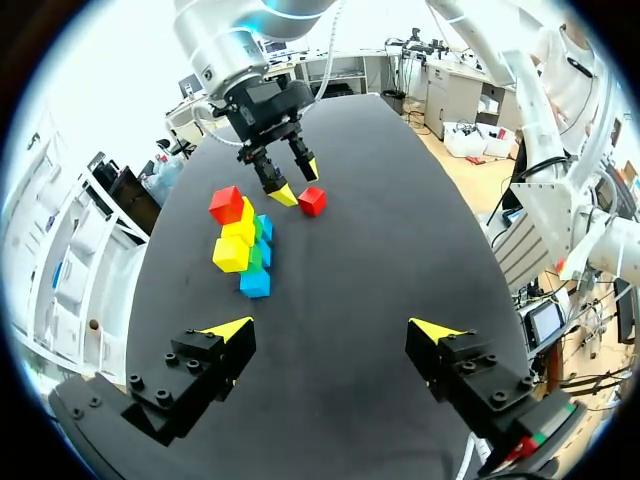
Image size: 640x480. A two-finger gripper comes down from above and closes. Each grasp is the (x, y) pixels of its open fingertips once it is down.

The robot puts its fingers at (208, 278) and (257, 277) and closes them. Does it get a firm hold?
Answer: No

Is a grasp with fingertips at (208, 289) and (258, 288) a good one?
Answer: No

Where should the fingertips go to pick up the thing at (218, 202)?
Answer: [[211, 219], [258, 213]]

